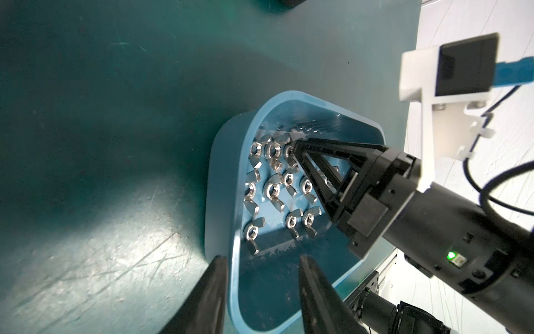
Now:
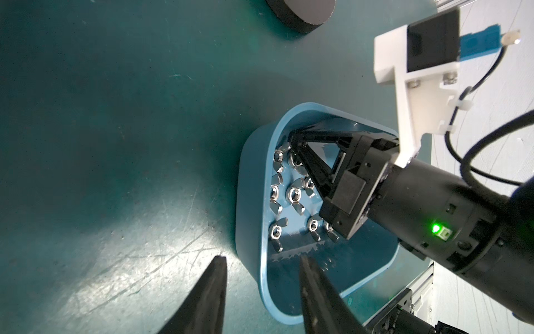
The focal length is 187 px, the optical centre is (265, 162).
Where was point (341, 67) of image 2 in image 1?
[328, 51]
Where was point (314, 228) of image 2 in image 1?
[292, 225]
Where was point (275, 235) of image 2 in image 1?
[251, 236]
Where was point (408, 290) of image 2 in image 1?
[375, 272]
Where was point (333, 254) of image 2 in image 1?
[310, 250]
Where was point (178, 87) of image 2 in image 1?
[126, 60]
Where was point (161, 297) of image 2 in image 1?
[111, 320]
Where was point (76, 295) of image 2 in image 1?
out of view
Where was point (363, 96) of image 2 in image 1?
[348, 84]
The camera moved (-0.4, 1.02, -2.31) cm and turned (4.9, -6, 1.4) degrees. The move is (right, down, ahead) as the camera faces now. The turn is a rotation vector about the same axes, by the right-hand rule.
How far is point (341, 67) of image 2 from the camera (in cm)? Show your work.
In image 1: (328, 51)
Lens distortion: small, but non-square pixels can throw off triangulation
Estimated depth ≈ 27.5 cm
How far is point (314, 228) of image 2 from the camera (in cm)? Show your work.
In image 1: (292, 225)
Lens distortion: small
Without the rotation = (292, 225) rotated by (-4.9, 6, -1.4) degrees = (315, 244)
Parallax in y = 244 − 228 = 16 px
Pixels from centre = 244 − 162 = 82 px
Depth = (focal length × move down − pixels from centre × move ahead) / parallax = (187 × 1.02 − 82 × (-2.31)) / 16 = (190.74 − (-189.42)) / 16 = 380.16 / 16 = 23.8 cm
